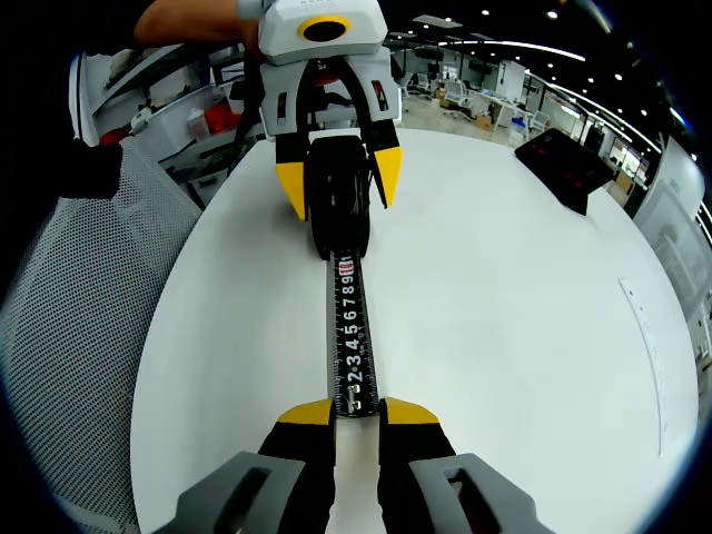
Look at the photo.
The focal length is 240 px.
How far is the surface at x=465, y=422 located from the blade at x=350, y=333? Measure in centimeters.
Approximately 9 centimeters.
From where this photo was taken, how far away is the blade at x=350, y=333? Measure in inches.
The camera is 6 inches from the blade at x=350, y=333.
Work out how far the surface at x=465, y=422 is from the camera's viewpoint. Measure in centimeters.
I'd estimate 12 centimeters.
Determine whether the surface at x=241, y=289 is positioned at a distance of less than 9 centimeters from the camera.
no
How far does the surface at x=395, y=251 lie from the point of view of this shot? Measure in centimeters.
20 centimeters from the camera.
